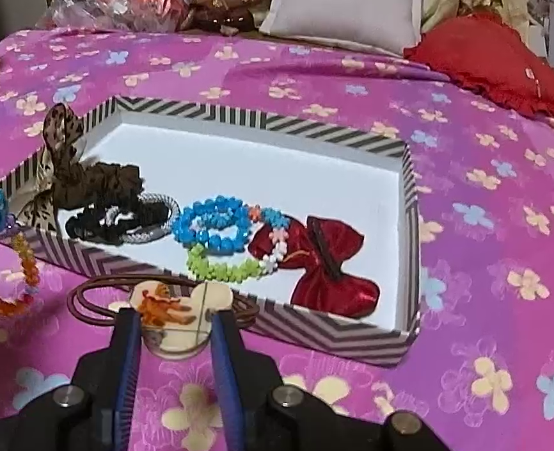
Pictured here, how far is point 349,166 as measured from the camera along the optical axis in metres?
0.383

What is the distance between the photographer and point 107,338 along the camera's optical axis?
0.215 meters

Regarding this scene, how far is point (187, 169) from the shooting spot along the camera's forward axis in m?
0.359

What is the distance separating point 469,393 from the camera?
20.9 centimetres

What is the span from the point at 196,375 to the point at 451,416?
0.510 feet

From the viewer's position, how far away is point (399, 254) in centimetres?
29.4

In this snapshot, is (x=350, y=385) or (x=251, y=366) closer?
(x=251, y=366)

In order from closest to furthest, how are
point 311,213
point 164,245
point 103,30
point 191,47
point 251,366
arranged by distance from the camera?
point 251,366, point 164,245, point 311,213, point 191,47, point 103,30

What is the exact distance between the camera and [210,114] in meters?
0.397

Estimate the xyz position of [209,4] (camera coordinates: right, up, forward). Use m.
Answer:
(-0.145, 0.578, 0.900)

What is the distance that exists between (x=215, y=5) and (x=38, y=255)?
87.4 centimetres

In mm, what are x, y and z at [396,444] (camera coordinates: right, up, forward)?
(27, -43, 68)

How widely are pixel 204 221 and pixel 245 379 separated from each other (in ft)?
0.693

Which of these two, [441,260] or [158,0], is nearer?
[441,260]

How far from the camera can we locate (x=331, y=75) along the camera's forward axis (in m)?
0.595

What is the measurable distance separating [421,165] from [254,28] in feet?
2.408

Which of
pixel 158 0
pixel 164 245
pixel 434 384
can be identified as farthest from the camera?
pixel 158 0

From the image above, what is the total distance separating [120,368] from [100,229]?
0.677 ft

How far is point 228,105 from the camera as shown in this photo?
489 millimetres

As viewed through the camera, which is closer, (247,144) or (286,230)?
(286,230)

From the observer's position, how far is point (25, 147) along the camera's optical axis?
1.262 feet

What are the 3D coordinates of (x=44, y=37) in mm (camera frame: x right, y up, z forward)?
(-563, 490, 784)

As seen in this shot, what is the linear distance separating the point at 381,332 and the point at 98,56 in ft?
2.303
